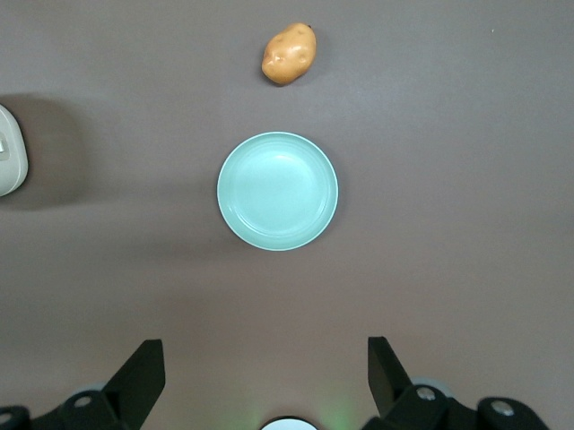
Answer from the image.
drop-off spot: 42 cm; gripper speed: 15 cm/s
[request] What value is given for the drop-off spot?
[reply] The drop-off spot is given as 42 cm.
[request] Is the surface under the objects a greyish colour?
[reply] Yes, the surface is greyish.
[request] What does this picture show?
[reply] A potato and a turquoise plate lie on a plain grey surface, with a white object at the left edge and black gripper parts at the bottom.
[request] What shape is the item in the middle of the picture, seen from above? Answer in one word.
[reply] Round
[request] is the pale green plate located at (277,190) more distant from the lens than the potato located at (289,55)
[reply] Yep
